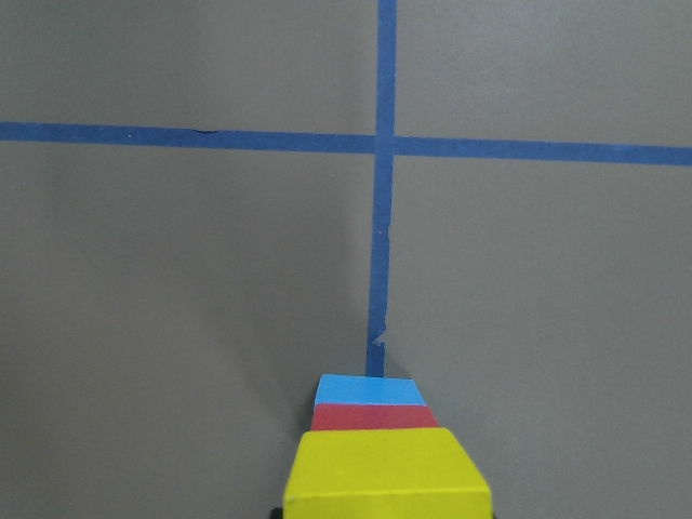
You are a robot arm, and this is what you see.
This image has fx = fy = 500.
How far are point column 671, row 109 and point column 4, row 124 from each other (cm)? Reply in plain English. ~35.7cm
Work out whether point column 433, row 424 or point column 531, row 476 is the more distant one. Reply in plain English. Looks like point column 531, row 476.
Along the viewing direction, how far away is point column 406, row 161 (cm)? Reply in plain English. Close to 26.8cm.
